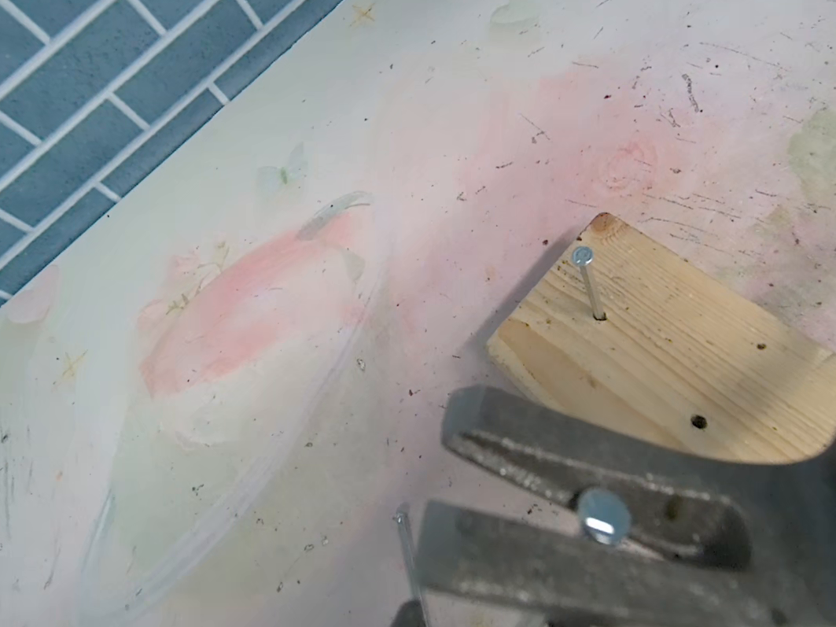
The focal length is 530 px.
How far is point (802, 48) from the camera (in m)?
0.278
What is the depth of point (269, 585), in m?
0.251
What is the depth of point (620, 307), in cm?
21.0
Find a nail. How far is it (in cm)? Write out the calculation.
Position in the image: (583, 256)
Endpoints: (580, 246), (598, 320)
Span in the image = √((598 − 580)² + (320 − 246)²) = 76 px
True span ≈ 3.1 cm
Distance = focal length × true span ÷ span in the image = 530 × 3.1 ÷ 76 = 21.6 cm
